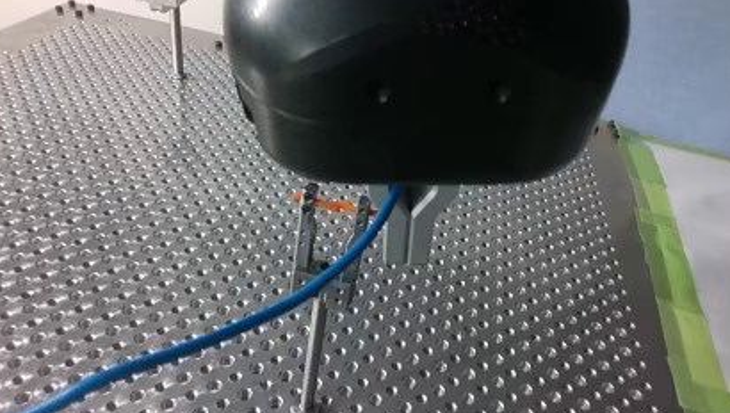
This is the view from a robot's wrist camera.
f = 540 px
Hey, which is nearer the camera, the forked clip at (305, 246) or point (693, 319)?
forked clip at (305, 246)
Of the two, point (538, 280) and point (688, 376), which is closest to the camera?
point (688, 376)
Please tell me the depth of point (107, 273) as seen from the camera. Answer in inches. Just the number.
15.8
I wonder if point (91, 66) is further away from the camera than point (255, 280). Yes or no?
Yes.
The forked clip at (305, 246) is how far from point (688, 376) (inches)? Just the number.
13.0
